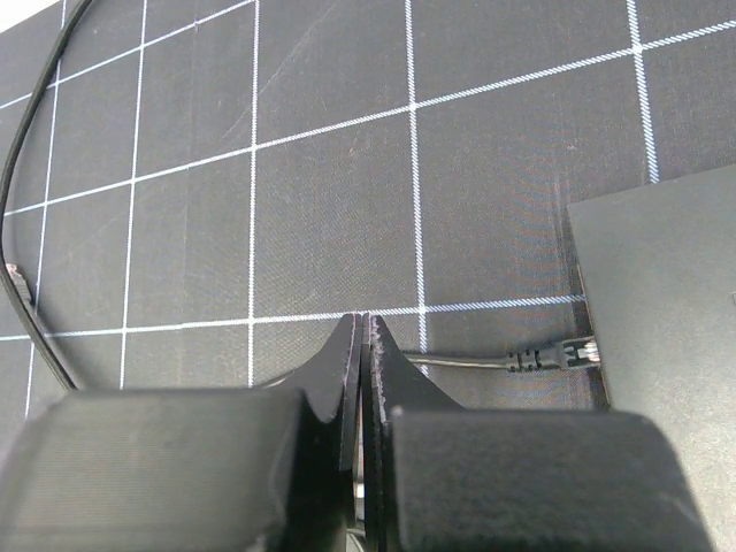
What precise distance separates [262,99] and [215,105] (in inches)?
1.55

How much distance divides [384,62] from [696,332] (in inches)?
7.77

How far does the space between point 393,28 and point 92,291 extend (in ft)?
0.892

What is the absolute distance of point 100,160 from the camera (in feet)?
1.120

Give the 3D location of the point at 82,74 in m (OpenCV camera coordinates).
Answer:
(-0.237, -0.166, 0.368)

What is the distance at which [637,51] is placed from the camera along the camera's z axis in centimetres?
19.6

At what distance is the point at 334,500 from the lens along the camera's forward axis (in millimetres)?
61

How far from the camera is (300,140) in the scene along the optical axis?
26.5cm

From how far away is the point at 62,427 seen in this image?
0.108ft

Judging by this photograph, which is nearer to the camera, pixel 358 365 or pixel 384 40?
pixel 358 365

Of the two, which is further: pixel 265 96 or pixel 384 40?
pixel 265 96

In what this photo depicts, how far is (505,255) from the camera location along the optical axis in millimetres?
208

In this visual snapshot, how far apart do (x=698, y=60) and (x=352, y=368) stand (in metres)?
0.199

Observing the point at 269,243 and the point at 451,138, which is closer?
the point at 451,138

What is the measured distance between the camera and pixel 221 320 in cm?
27.1

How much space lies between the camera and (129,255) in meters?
0.313

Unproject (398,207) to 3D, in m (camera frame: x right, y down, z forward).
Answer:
(0.015, -0.035, 0.233)

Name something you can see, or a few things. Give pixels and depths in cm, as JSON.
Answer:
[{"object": "black switch", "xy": [667, 299], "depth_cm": 16.4}, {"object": "switch port", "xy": [602, 350], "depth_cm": 17.0}]
